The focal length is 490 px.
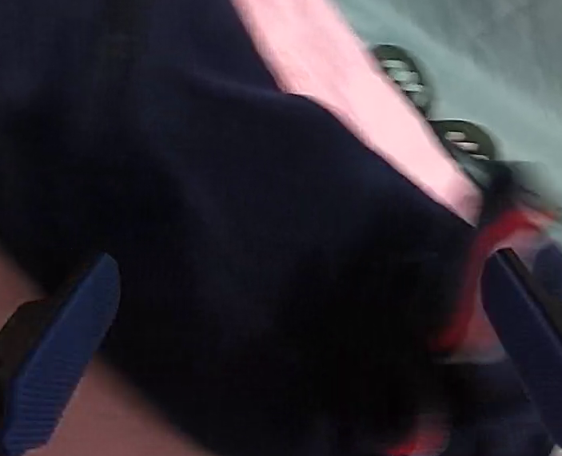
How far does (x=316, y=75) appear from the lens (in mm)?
297

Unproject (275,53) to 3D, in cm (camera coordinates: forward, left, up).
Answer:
(28.2, 0.4, 10.4)

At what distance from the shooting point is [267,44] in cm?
28.0

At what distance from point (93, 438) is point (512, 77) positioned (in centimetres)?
38.3

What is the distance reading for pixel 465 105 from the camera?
369 mm

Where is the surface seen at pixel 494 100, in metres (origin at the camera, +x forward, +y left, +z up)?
(0.370, -0.177, 0.100)

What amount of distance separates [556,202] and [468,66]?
0.159m

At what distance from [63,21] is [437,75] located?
320 mm

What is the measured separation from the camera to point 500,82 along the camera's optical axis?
365mm

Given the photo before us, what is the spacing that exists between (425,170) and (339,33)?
0.371 feet

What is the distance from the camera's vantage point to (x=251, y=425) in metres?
0.169

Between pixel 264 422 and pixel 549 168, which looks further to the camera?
pixel 549 168

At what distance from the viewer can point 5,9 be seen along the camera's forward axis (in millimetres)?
104

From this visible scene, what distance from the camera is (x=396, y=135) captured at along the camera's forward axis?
0.324m

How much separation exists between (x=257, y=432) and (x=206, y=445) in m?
0.019

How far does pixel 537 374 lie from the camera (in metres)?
0.085

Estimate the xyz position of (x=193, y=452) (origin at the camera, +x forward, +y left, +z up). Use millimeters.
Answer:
(167, 32, -84)

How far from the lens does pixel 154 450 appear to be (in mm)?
157

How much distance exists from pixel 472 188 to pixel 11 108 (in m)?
0.349
